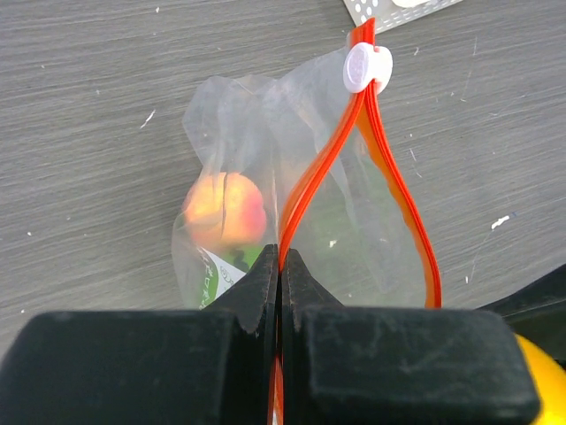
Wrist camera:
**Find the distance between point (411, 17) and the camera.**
It's about 42.2 centimetres away.

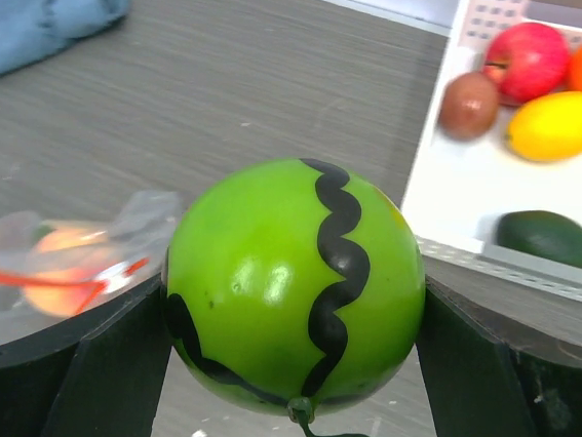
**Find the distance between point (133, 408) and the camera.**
It's about 10.6 centimetres away.

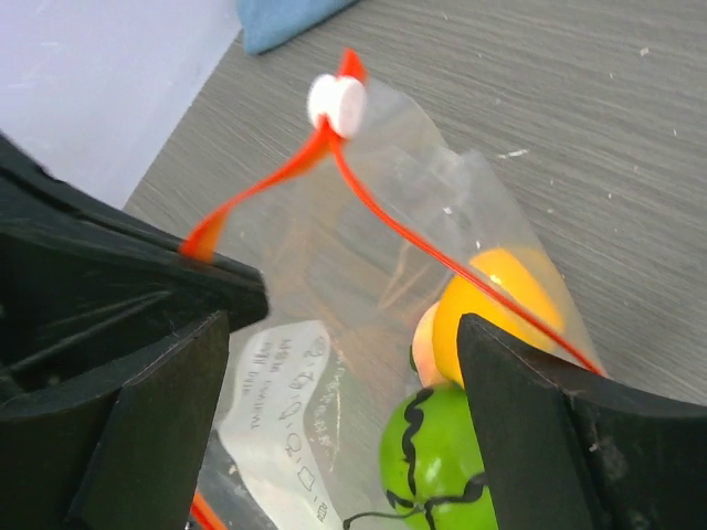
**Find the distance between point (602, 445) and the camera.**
It's about 6.5 centimetres away.

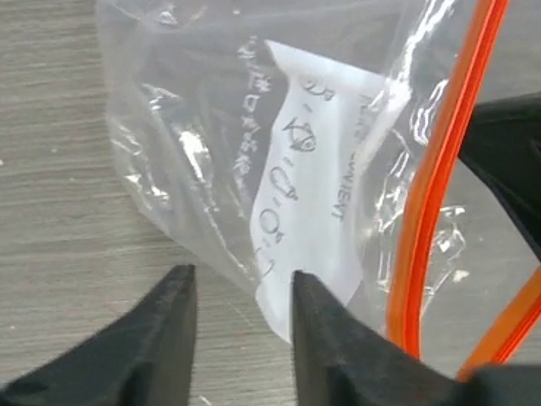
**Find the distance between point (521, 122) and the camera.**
It's about 17.3 centimetres away.

